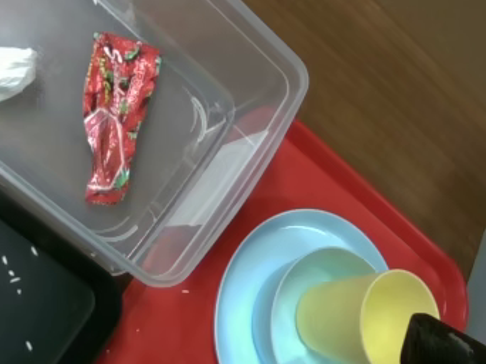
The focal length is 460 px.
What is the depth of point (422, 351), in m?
0.088
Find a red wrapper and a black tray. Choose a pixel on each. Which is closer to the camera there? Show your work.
Red wrapper: pixel (122, 71), depth ≈ 35.8 cm
Black tray: pixel (63, 313), depth ≈ 31.9 cm
Depths: 31.9 < 35.8
Closer to the camera: black tray
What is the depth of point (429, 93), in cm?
52.0
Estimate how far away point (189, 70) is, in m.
0.391
